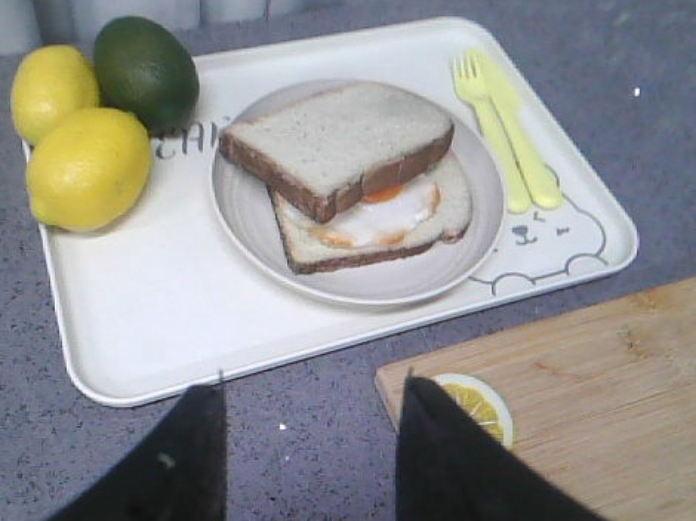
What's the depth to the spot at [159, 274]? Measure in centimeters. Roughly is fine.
45 cm
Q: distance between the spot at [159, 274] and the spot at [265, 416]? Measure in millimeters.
117 mm
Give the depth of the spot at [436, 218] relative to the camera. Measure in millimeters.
484 mm
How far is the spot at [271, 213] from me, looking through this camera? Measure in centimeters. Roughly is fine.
49 cm
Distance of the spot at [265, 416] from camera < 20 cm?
no
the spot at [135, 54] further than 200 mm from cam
yes
